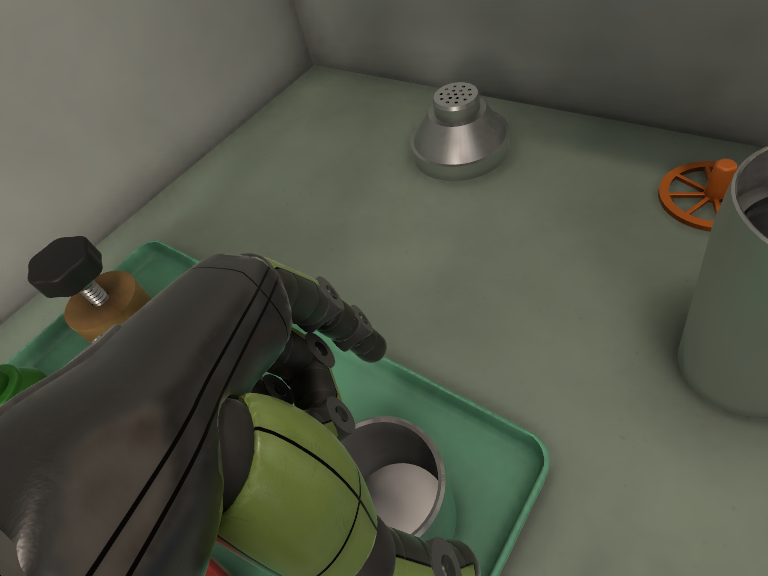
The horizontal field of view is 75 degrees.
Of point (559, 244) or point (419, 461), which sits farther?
point (559, 244)

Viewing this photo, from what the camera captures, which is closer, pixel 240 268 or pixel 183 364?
pixel 183 364

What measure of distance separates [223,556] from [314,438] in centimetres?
21.1

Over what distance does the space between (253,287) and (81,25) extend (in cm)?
40.2

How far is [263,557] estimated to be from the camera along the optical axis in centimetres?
9.7

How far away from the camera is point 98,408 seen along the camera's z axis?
2.97 inches

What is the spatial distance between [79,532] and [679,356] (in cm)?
30.0

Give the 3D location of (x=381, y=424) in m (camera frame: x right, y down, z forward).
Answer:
(-0.001, 0.064, 0.233)

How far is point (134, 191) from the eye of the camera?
0.48 metres

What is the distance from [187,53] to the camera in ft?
1.56

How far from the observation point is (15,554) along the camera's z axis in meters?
0.06

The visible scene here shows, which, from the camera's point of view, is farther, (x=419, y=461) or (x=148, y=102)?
(x=148, y=102)

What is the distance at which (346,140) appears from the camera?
1.602 feet

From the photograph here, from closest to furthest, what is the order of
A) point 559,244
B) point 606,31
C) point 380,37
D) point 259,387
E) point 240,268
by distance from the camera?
point 240,268, point 259,387, point 559,244, point 606,31, point 380,37

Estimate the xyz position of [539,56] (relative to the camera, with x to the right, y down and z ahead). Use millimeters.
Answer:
(135, -201, 432)

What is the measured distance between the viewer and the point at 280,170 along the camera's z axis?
1.571 feet

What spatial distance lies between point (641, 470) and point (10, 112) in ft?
1.61

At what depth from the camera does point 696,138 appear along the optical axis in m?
0.40

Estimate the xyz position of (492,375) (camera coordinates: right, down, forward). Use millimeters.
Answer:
(66, 54, 304)

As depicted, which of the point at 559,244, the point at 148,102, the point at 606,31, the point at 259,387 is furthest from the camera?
the point at 148,102

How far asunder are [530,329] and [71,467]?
286 millimetres

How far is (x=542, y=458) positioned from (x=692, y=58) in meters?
0.31

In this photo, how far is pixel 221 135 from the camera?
0.54 metres
